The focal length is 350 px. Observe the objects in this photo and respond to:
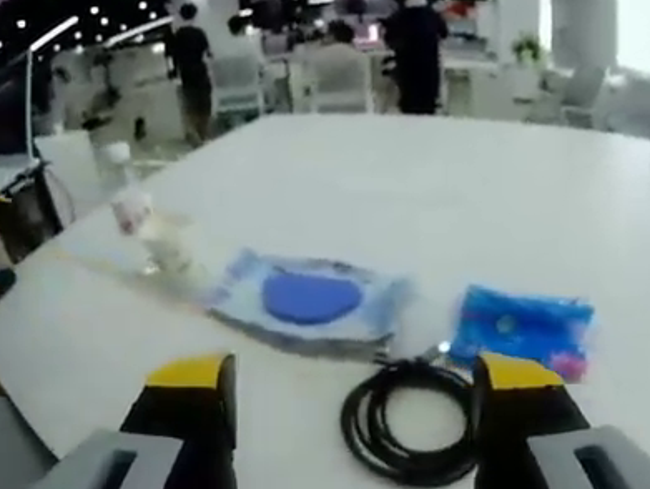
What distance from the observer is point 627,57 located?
95.36 inches

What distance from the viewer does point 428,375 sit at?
0.882 ft

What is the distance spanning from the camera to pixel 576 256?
0.38m

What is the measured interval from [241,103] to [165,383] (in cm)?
307.6

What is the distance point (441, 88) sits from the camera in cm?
263.0

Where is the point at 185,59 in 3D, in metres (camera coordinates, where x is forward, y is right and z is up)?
(3.026, -1.461, 1.829)

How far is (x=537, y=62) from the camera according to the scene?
253.0 cm

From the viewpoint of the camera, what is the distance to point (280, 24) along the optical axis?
3.10 m

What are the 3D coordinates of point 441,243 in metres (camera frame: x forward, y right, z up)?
(0.448, 0.153, -0.001)

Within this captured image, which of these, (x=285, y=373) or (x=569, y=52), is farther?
(x=569, y=52)

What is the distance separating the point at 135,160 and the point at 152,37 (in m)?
2.38

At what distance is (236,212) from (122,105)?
522.8cm

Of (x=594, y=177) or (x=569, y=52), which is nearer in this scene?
(x=594, y=177)

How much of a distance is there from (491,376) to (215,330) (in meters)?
0.32

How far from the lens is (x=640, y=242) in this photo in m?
0.37

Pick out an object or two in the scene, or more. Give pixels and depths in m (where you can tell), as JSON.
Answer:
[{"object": "table", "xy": [561, 212], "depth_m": 0.474}, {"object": "blue packet", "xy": [524, 328], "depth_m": 0.283}, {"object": "bottle", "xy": [128, 208], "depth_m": 0.394}, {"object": "cup", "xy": [168, 243], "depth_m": 0.371}, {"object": "coiled black cable", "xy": [411, 421]}, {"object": "blue-disc packet", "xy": [308, 298], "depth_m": 0.368}]

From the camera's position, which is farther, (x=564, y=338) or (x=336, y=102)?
(x=336, y=102)

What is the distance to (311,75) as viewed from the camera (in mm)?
2554
